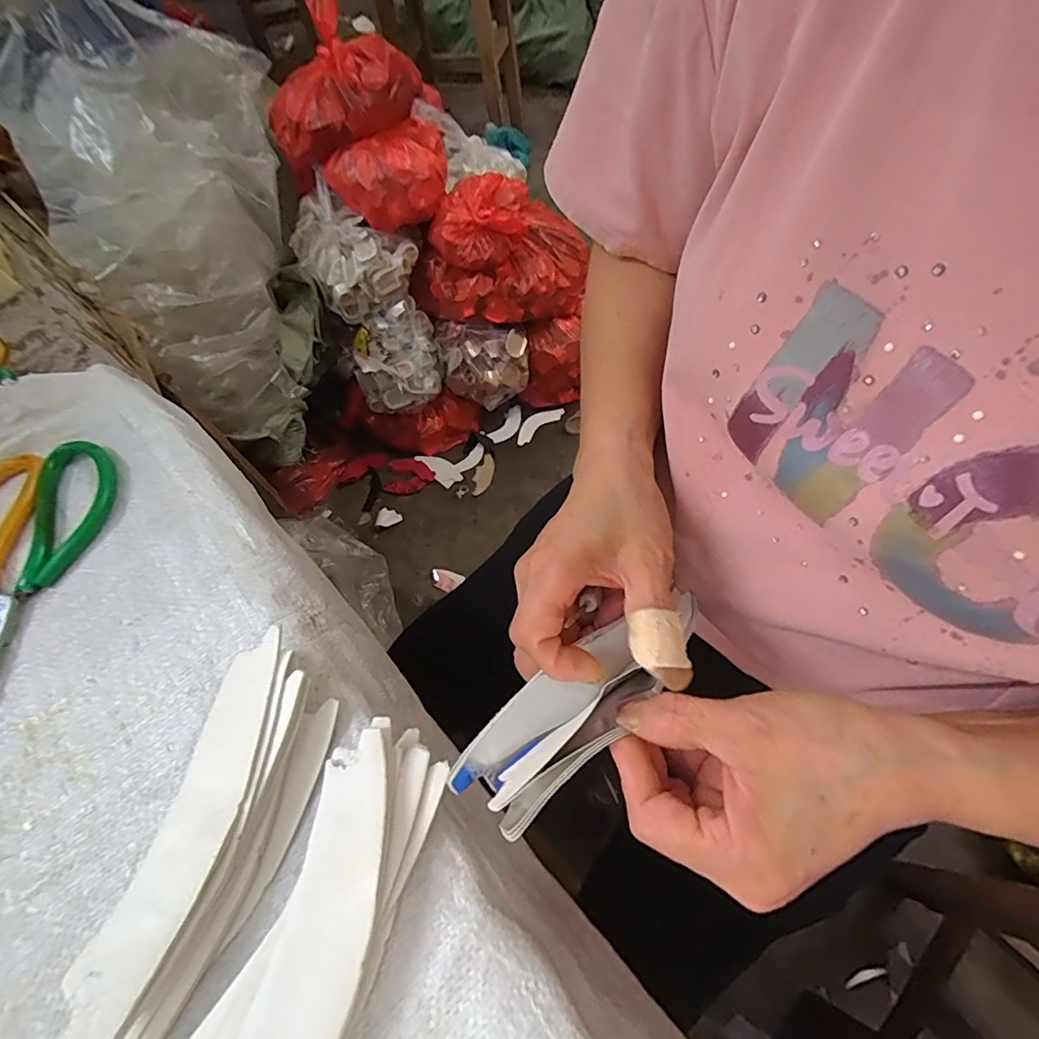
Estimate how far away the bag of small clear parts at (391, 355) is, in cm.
105.4
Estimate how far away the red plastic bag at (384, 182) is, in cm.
93.9
